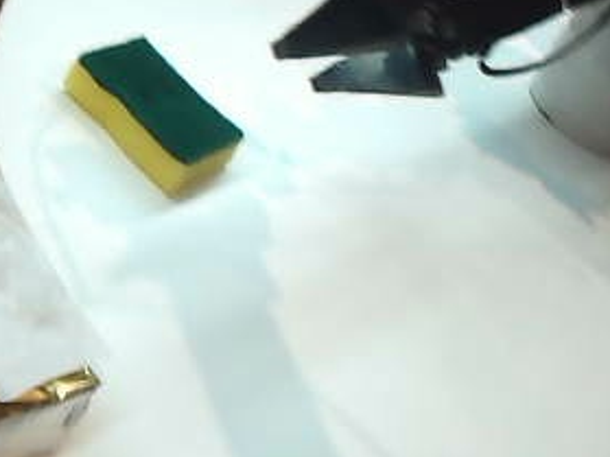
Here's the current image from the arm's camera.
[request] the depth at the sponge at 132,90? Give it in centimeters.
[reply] Around 62.8 cm
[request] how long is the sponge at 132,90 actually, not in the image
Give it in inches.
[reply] Around 4.3 in
